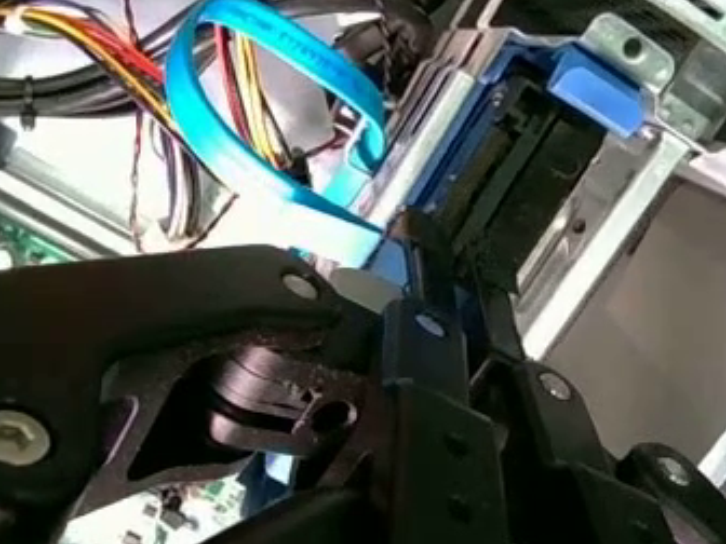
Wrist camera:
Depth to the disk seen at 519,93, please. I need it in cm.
15.9
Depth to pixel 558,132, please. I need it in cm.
16.0
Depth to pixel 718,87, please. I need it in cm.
15.7
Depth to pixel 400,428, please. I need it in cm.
9.3
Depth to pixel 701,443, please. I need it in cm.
18.5
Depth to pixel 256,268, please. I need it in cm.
11.3
